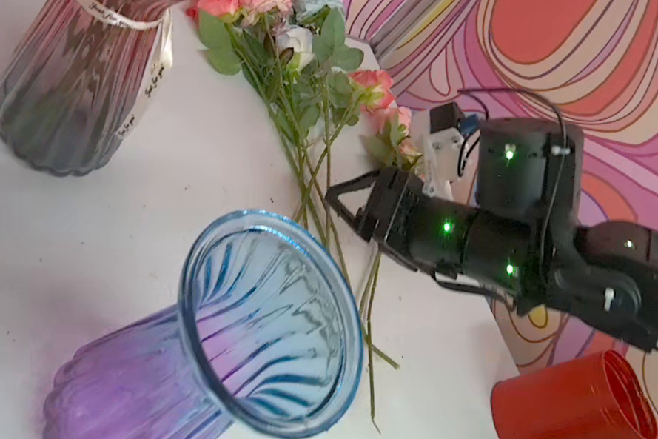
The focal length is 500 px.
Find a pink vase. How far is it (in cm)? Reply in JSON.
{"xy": [81, 71], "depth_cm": 35.0}
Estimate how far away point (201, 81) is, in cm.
60.1
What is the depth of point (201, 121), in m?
0.572
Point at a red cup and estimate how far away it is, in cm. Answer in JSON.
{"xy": [574, 411], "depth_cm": 58.1}
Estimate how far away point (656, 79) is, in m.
0.663
